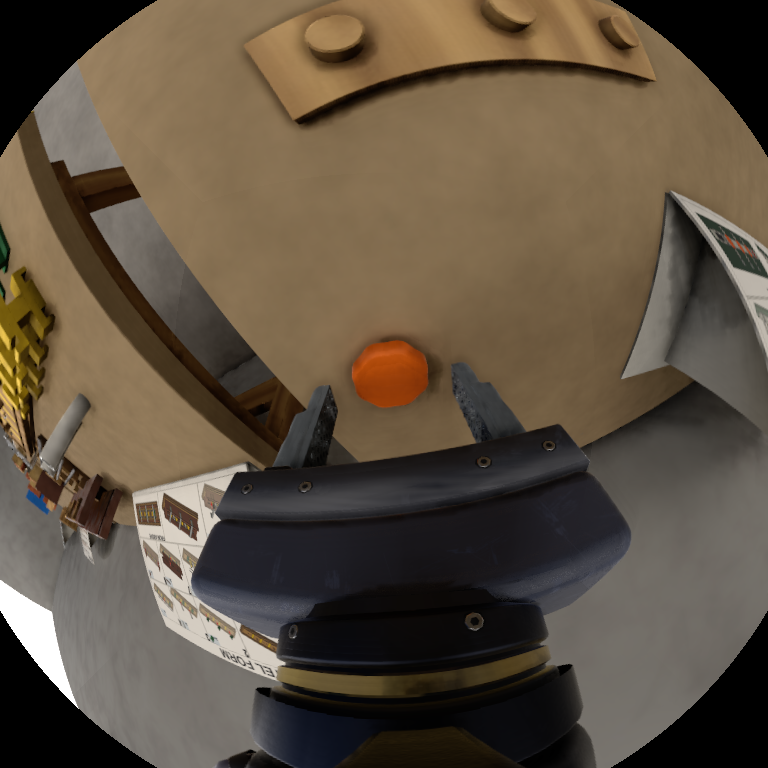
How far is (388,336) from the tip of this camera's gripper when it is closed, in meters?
0.03

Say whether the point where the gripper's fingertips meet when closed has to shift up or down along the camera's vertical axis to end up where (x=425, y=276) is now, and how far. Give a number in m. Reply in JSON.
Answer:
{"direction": "up", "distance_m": 0.063}

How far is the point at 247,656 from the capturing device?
7.55 inches

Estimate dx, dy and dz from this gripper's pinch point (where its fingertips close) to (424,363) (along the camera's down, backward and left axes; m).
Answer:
(-0.015, 0.009, -0.018)

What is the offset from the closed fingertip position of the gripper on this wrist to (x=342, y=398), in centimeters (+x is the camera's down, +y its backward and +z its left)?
(0.8, -3.8, 3.7)

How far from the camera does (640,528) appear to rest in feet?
0.62

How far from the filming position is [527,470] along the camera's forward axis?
0.06 m

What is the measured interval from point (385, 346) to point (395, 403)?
0.04 m

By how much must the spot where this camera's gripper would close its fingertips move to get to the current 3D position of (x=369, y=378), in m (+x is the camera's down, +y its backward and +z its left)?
(-0.006, 0.005, 0.014)

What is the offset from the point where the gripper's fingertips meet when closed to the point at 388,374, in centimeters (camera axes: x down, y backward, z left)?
(-0.8, 0.7, 0.3)

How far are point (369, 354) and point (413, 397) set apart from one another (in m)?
0.04

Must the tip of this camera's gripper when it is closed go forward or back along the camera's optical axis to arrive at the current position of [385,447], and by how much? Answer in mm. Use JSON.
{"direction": "forward", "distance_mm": 84}

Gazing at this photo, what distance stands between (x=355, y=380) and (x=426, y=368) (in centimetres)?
4.3

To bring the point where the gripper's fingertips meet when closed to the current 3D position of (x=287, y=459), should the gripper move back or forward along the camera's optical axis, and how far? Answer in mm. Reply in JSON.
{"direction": "back", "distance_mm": 61}

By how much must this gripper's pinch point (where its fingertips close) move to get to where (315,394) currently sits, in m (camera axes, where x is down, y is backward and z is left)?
(0.003, 0.012, 0.045)

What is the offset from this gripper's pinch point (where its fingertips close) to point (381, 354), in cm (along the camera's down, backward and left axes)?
(-1.9, 1.6, 0.7)

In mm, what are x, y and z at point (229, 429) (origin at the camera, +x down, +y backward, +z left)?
(46, -237, 155)

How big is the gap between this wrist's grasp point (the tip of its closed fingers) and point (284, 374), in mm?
79

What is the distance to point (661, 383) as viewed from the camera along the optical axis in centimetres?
22.1

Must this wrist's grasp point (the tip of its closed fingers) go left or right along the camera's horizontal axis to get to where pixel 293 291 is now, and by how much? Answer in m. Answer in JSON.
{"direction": "left", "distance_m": 0.057}
